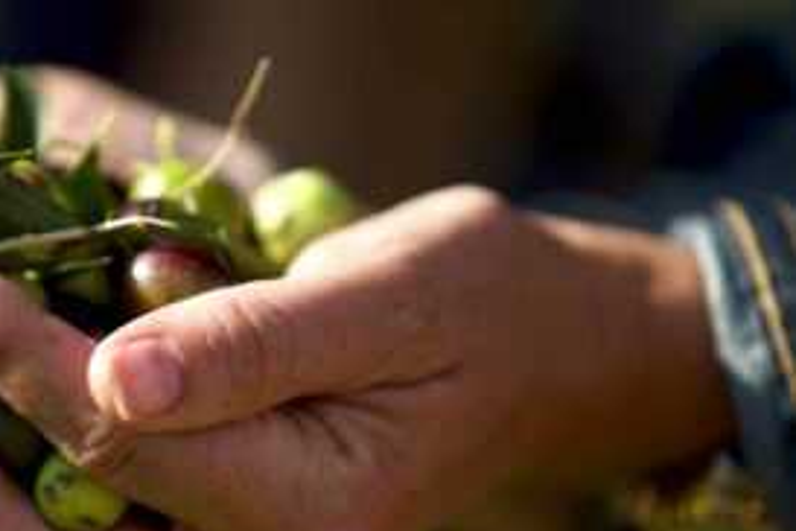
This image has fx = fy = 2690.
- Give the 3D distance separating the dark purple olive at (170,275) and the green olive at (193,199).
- about 1.8 in
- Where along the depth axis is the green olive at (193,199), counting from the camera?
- about 22.4 in
